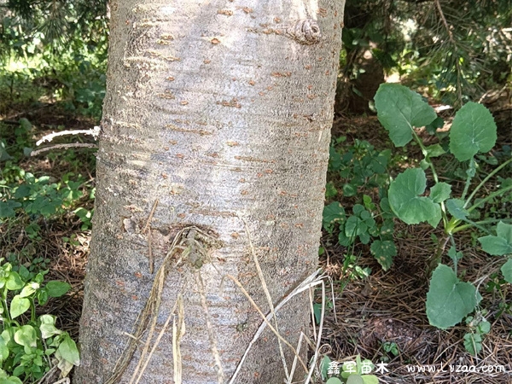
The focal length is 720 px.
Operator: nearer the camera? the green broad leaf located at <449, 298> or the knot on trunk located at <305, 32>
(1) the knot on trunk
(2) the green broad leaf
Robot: 1
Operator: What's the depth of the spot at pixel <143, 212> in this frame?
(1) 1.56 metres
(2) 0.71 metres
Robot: 2
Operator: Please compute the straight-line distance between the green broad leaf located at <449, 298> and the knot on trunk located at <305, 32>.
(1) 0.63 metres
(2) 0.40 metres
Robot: 2
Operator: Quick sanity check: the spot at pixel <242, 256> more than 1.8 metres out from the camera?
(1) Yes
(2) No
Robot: 2
